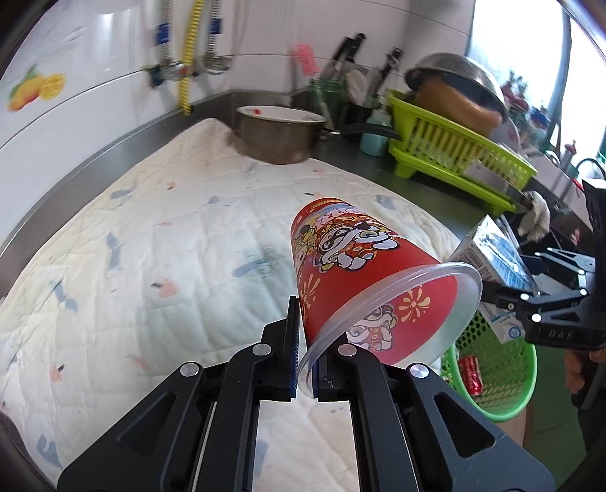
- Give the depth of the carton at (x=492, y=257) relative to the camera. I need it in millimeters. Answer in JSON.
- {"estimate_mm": 145}
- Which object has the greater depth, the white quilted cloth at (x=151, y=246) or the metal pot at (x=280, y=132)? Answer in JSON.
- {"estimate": "metal pot"}
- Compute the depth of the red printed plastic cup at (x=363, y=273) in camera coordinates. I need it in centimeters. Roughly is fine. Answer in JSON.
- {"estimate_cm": 8}
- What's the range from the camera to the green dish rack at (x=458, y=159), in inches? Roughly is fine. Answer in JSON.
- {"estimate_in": 16}
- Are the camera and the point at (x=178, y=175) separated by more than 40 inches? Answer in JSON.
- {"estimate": false}
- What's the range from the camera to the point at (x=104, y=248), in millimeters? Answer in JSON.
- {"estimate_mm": 250}
